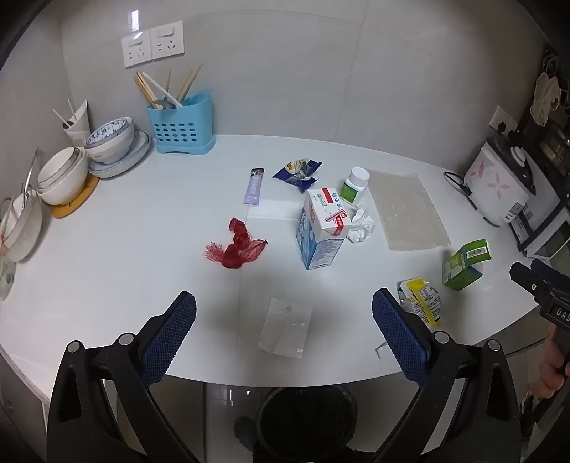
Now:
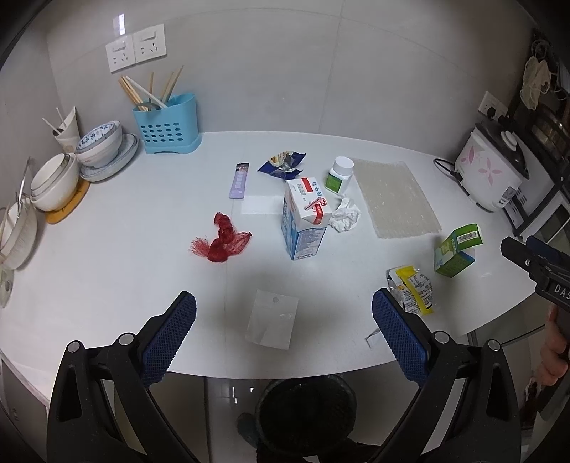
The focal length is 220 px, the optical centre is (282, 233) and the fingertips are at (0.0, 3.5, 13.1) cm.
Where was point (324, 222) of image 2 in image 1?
[343, 234]
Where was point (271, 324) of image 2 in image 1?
[285, 332]
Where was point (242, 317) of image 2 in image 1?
[255, 325]
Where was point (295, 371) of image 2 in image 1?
[306, 380]
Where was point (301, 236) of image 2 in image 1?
[319, 246]
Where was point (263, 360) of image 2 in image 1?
[275, 368]
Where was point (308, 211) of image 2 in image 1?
[329, 223]
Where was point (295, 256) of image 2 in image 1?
[311, 266]
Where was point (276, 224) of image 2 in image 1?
[291, 232]
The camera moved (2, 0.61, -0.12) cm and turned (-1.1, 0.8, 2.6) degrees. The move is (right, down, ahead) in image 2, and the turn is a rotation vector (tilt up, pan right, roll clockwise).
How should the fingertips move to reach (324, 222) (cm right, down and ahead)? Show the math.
In image 1: (343, 234)
Lens distortion: small
Without the rotation = (343, 234) rotated by (1.1, -0.8, -2.6) degrees = (340, 227)
Shift in x = 340 - 324 = 16 px
Pixels from centre = 340 - 282 = 58 px
Depth = (focal length * move right - pixels from centre * move ahead) / shift = (220 * 2 - 58 * (-0.12)) / 16 = (440 - (-6.96)) / 16 = 446.96 / 16 = 27.9 cm
Right of the camera = (x - centre x) * depth / focal length = (324 - 282) * 27.9 / 220 = 5.3 cm
Down from the camera = (y - centre y) * depth / focal length = (222 - 233) * 27.9 / 220 = -1.4 cm
From the fingertips = (right, down, depth) - fingertips = (5.3, -1.4, 27.9) - (0.0, 3.5, 13.1) = (5.3, -4.9, 14.8) cm
Would the fingertips close on that exact spot? no
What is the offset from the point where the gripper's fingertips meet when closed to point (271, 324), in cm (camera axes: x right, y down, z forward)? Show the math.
In image 1: (285, 332)
Lens distortion: too large to triangulate
Estimated depth ~ 28.1 cm
Right of the camera ~ -1.5 cm
Down from the camera ~ 12.3 cm
From the fingertips = (right, down, depth) - fingertips = (-1.5, 12.3, 28.1) - (0.0, 3.5, 13.1) = (-1.5, 8.8, 15.0) cm
Would the fingertips close on that exact spot? no
